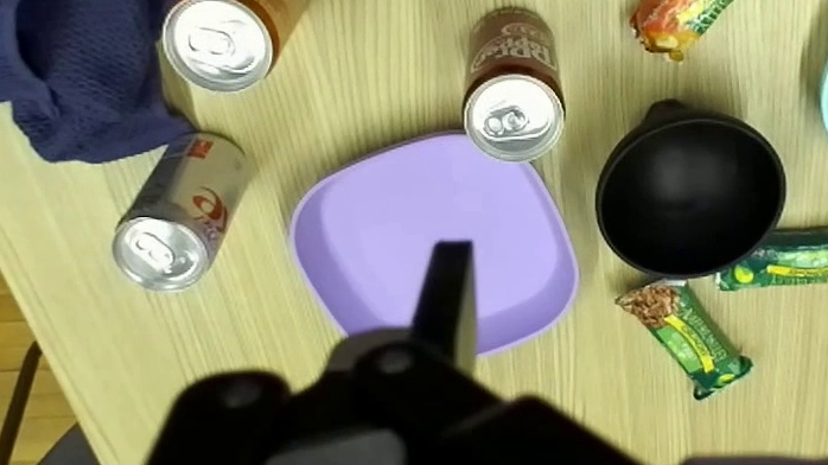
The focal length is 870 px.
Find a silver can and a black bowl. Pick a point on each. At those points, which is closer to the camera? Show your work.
Silver can: pixel (183, 208), depth ≈ 50.3 cm
Black bowl: pixel (690, 195), depth ≈ 60.7 cm
Compare the depths: 50.3 < 60.7
Answer: silver can
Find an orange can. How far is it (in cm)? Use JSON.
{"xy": [236, 18], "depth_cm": 43.5}
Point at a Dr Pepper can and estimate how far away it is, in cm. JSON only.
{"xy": [514, 77], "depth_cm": 45.2}
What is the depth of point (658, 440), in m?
0.74
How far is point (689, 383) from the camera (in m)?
0.71
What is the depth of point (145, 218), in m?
0.49
